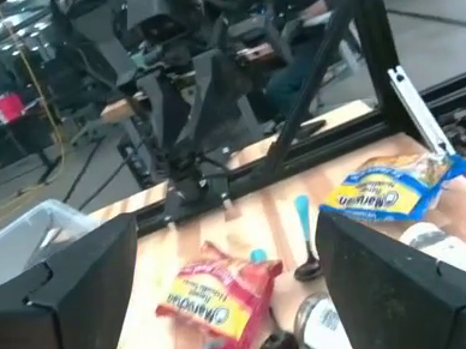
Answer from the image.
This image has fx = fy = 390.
Side of the ramen packet at (390, 191) with respect to the end effector: left or right? Reply in plain English.
Answer: With respect to the fingers, the ramen packet at (390, 191) is located on the right.
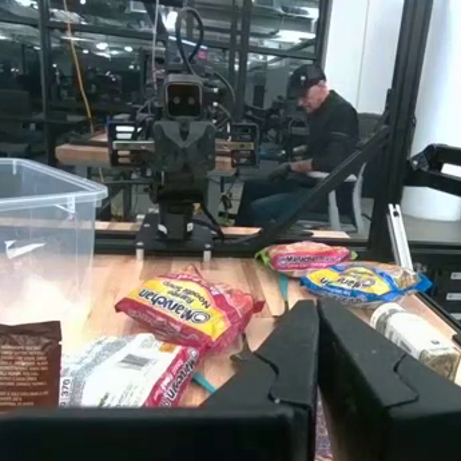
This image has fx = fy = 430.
Side of the ramen packet at (195, 312) with respect to the end effector: left or right? Reply in plain English.
Answer: With respect to the fingers, the ramen packet at (195, 312) is located on the left.
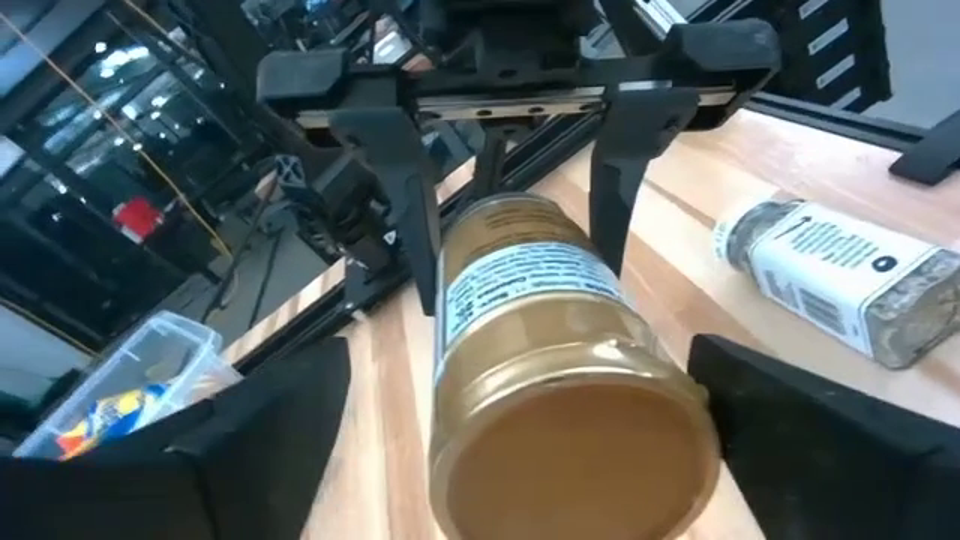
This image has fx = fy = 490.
Side of the lid at (591, 465) with respect to the end effector: left or right? Reply in plain English.
Answer: With respect to the fingers, the lid at (591, 465) is located on the right.
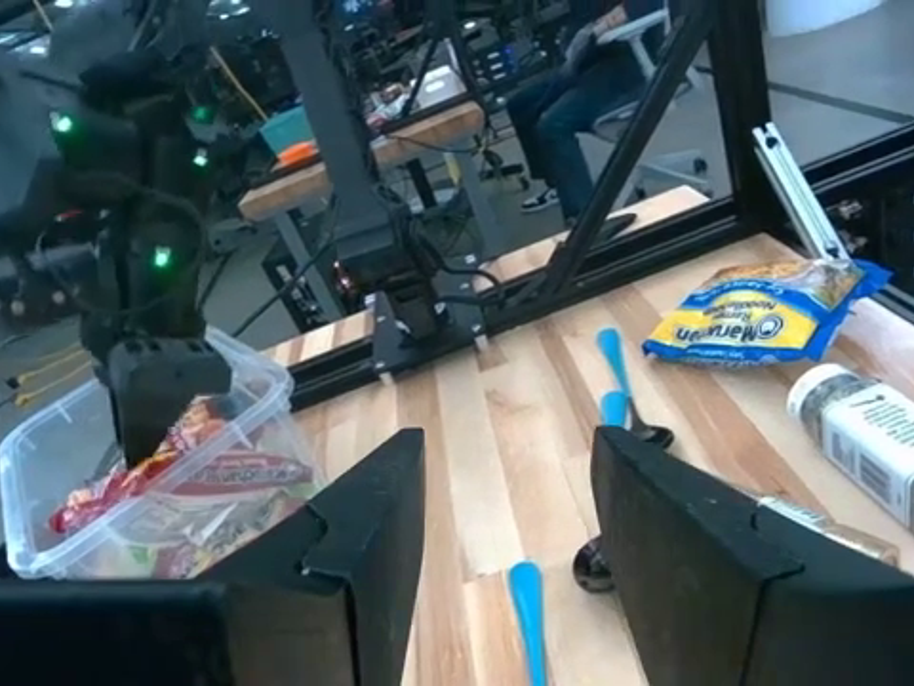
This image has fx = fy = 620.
Side of the ramen packet at (758, 317) with respect to the end effector: left or right? Reply in plain English.
Answer: With respect to the fingers, the ramen packet at (758, 317) is located on the right.
